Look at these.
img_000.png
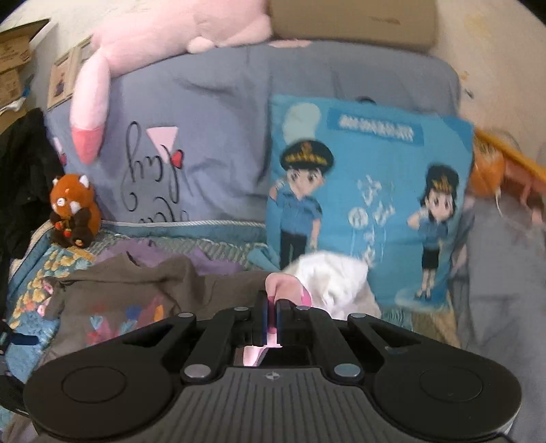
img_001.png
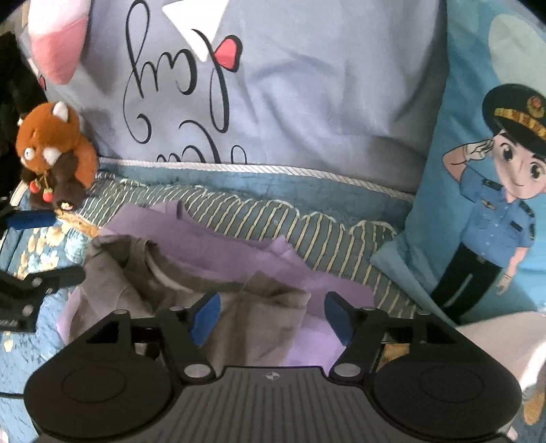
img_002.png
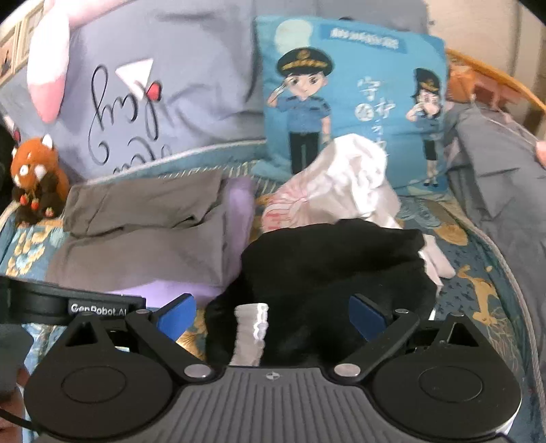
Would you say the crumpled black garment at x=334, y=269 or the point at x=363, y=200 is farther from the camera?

The point at x=363, y=200

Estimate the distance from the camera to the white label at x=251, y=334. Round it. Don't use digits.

Nine inches

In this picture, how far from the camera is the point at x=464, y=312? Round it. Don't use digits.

Eleven inches

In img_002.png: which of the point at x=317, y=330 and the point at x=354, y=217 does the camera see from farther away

The point at x=354, y=217

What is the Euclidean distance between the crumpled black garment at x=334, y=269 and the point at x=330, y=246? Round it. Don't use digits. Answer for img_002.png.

One inch

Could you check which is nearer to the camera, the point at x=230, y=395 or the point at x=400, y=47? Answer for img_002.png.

The point at x=230, y=395

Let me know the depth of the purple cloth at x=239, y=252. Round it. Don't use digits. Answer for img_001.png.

Eleven inches

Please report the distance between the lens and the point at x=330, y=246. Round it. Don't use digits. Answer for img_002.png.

Ten inches

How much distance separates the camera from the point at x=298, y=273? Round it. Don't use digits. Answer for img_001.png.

Ten inches

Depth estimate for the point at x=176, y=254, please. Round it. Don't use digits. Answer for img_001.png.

Eleven inches

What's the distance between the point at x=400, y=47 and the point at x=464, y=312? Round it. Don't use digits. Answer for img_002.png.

Twenty inches

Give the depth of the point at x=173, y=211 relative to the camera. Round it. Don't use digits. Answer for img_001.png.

Thirteen inches

